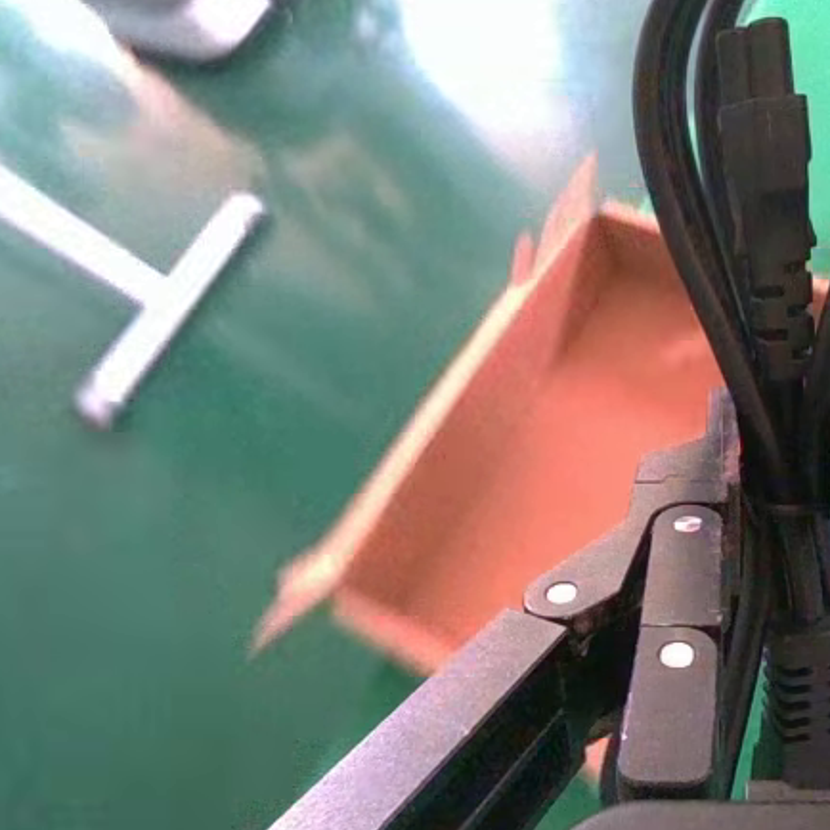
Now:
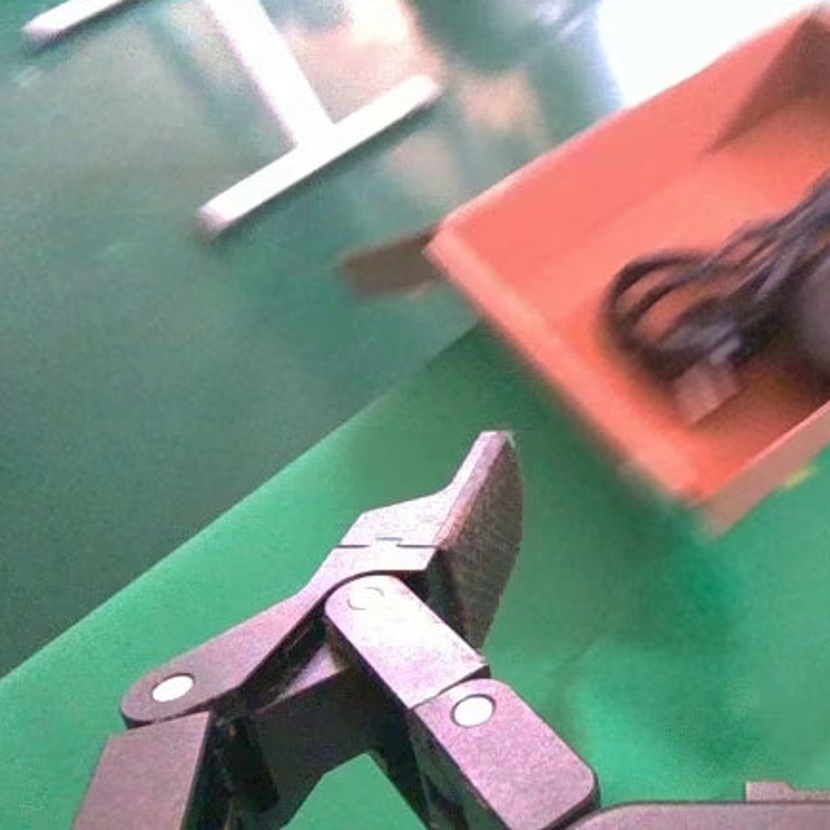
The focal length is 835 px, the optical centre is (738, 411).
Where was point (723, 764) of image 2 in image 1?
out of view
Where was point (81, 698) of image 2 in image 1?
out of view
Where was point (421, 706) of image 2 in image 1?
on the gripper
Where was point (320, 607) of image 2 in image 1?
on the gripper
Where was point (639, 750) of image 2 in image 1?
out of view
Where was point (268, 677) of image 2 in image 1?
on the gripper
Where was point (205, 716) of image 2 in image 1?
on the gripper
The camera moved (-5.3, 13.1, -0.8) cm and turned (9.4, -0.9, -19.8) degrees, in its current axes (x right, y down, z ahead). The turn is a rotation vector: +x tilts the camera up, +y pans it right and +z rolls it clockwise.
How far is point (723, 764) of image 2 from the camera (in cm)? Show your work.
In image 1: out of view, so can't triangulate
Depth by eye ≈ 30.1 cm
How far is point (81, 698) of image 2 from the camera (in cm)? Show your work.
In image 1: out of view, so can't triangulate
Depth by eye ≈ 32.6 cm
